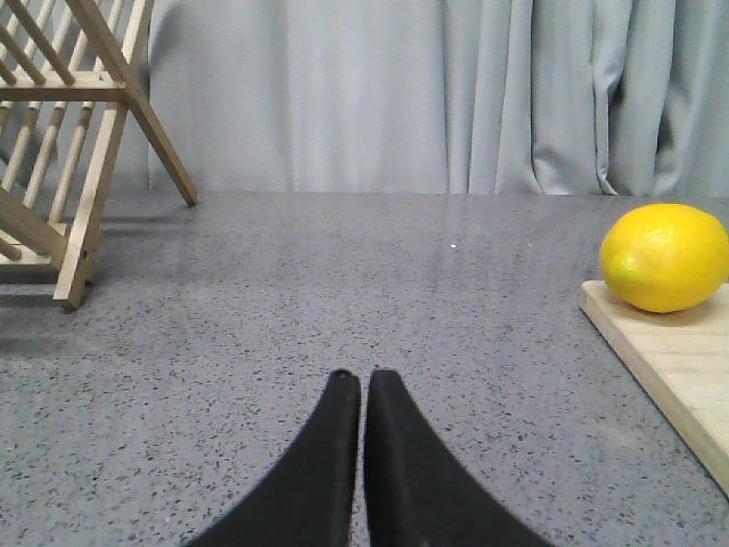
Under 100 mm from my fingertips to the lemon at column 664, row 253? Answer: No.
can u tell if the board at column 674, row 352 is left or right of gripper
Reply in plain English. Answer: Right!
The board at column 674, row 352 is how far from the camera? Reply in plain English. Answer: The camera is 303 mm from the board at column 674, row 352.
